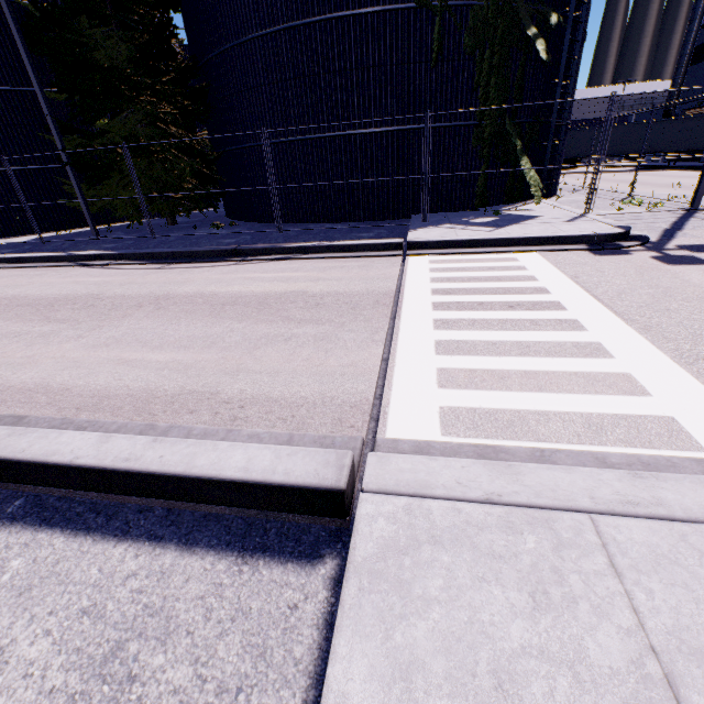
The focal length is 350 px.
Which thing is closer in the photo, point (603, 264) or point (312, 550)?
point (312, 550)

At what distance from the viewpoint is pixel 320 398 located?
137 inches

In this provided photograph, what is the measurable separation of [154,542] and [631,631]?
2708mm

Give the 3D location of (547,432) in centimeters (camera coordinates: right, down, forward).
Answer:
(158, 65, 285)

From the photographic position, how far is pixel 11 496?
2906 mm

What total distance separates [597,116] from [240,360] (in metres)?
73.1

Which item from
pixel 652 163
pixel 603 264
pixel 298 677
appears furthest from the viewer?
pixel 652 163

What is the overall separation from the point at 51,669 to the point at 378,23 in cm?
1496

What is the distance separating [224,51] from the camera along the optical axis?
42.4ft

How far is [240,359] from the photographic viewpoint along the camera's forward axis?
437 centimetres

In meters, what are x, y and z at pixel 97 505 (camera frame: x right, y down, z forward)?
(-2.00, 1.20, 2.76)

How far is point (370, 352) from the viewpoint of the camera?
428 cm

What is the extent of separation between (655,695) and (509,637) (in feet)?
1.56

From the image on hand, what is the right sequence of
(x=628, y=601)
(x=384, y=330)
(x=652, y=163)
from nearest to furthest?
1. (x=628, y=601)
2. (x=384, y=330)
3. (x=652, y=163)

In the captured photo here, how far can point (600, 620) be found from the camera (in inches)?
57.7

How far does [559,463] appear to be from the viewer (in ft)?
8.09

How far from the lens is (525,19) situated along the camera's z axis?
1094 centimetres

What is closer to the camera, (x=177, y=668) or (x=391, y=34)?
(x=177, y=668)

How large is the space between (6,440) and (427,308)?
491cm

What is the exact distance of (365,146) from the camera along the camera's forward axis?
40.7 ft

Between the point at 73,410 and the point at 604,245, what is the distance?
9.92 metres

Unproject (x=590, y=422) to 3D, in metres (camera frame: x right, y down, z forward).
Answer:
(1.97, 0.59, 2.91)

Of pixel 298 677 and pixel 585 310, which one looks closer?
pixel 298 677
